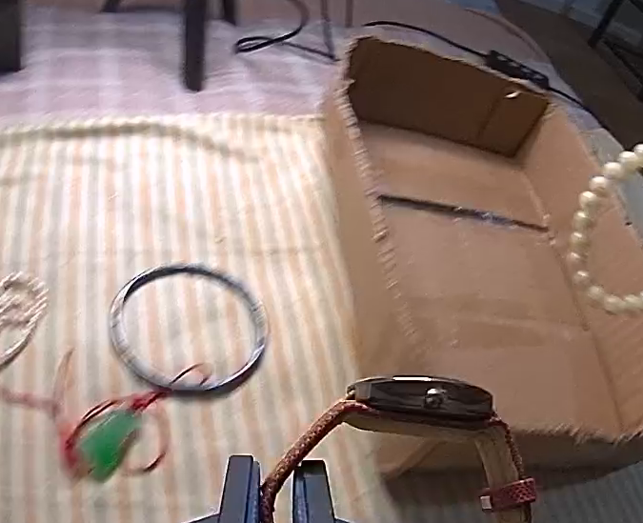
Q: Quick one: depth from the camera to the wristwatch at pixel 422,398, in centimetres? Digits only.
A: 12.2
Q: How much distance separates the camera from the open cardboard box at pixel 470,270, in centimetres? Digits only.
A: 33.8
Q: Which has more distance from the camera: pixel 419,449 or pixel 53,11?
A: pixel 53,11
